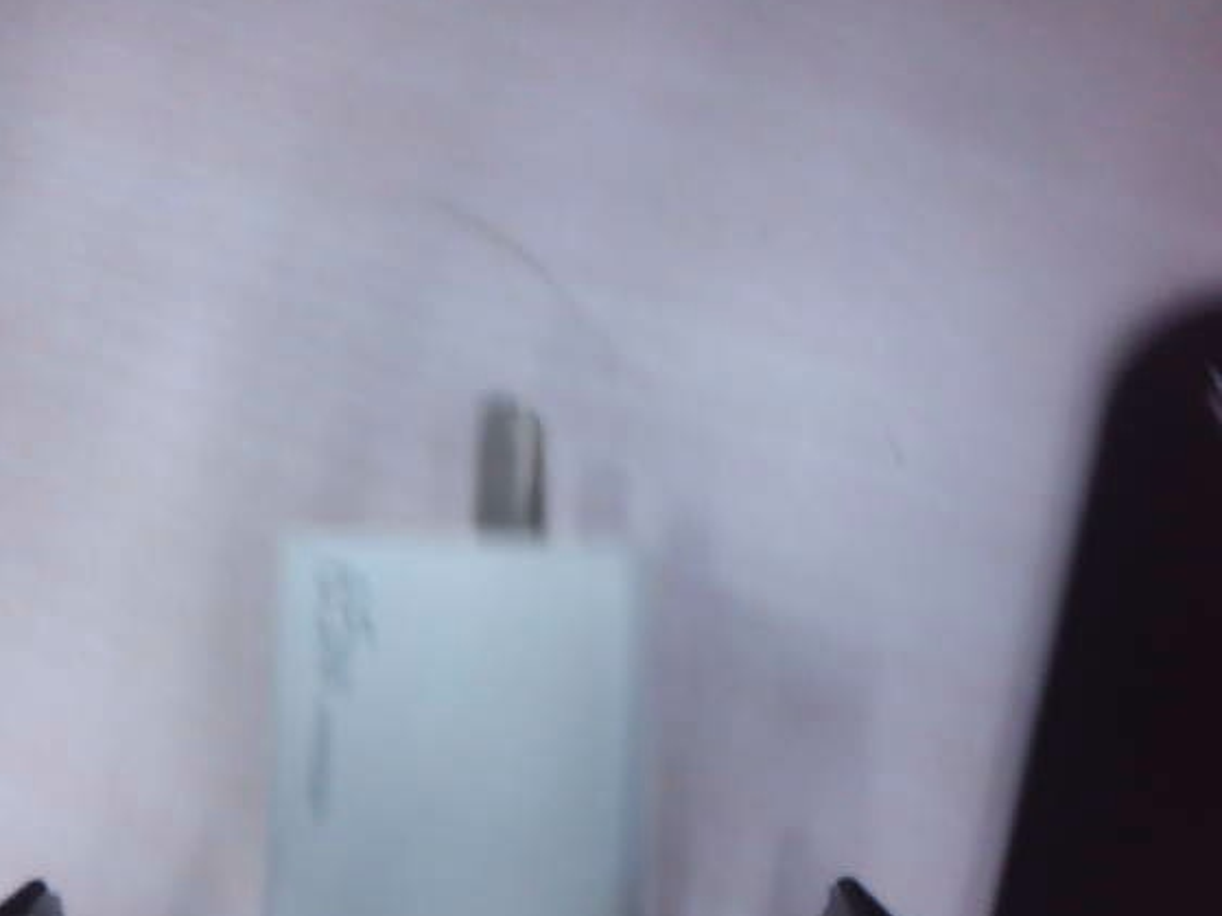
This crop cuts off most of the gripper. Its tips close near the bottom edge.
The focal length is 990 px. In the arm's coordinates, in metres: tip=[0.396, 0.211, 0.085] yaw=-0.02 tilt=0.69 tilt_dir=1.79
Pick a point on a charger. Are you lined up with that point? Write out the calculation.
Charger: at (460, 777)
Spot straight below the gripper: (468, 871)
Error right in the picture ≈ -0.001 m
Error up in the picture ≈ 0.010 m
Picture right, in the arm's axes = (cos(yaw), sin(yaw)) = (cos(-0.02), sin(-0.02)) = (1.000, -0.020)
Picture up, in the arm's axes = (-sin(yaw), cos(yaw)) = (0.020, 1.000)
Move = error right × picture right + error up × picture up = -0.001 × (1.000, -0.020) + 0.010 × (0.020, 1.000) = (-0.001, 0.010) m
New position = tip + move = (0.396, 0.211) + (-0.001, 0.010) = (0.395, 0.221) m
Distance to move = √((-0.001)² + 0.010²) = 0.010 m
Lined up (within 0.02 m)? 0.010 < 0.02, so yes
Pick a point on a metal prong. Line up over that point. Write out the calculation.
Metal prong: at (512, 466)
Spot straight below the gripper: (468, 871)
Error right in the picture ≈ -0.004 m
Error up in the picture ≈ 0.049 m
Picture right, in the arm's axes = (cos(yaw), sin(yaw)) = (cos(-0.02), sin(-0.02)) = (1.000, -0.020)
Picture up, in the arm's axes = (-sin(yaw), cos(yaw)) = (0.020, 1.000)
Move = error right × picture right + error up × picture up = -0.004 × (1.000, -0.020) + 0.049 × (0.020, 1.000) = (-0.003, 0.049) m
New position = tip + move = (0.396, 0.211) + (-0.003, 0.049) = (0.393, 0.260) m
Distance to move = √((-0.003)² + 0.049²) = 0.049 m
Lined up before the move (within 0.02 m)? 0.049 ≥ 0.02, so no
